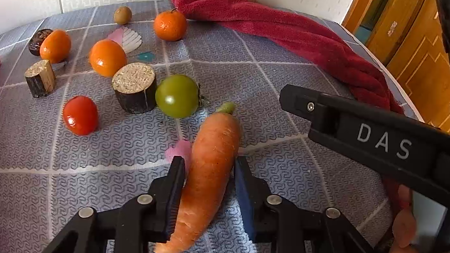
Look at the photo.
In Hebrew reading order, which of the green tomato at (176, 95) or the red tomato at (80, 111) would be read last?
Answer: The red tomato
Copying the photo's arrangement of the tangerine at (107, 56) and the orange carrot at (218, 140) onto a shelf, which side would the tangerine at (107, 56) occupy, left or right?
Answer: Left
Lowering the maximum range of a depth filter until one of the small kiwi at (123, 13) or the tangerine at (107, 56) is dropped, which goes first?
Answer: The small kiwi
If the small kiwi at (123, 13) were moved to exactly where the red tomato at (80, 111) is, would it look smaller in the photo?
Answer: No
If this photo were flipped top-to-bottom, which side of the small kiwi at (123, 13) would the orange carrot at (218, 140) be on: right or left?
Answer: Right
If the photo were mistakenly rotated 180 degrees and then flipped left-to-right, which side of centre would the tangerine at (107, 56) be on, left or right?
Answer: Left
